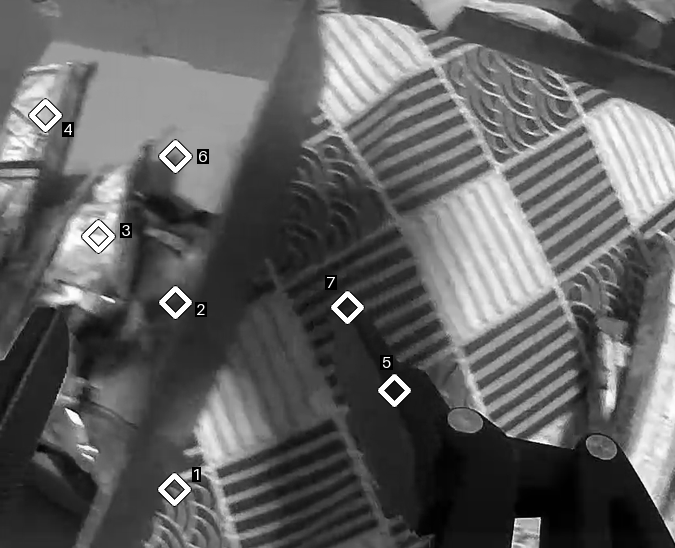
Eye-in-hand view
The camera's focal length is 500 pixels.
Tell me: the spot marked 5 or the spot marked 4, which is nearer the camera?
The spot marked 5
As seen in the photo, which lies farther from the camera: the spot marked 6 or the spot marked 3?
The spot marked 6
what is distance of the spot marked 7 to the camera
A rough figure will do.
Approx. 26 cm
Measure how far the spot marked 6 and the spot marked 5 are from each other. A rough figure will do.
Approx. 24 cm
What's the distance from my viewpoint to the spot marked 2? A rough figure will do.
Approx. 22 cm
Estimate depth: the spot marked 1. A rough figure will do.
Approx. 25 cm
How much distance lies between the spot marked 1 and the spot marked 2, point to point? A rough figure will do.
Approx. 11 cm
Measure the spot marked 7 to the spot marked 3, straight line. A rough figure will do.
Approx. 13 cm
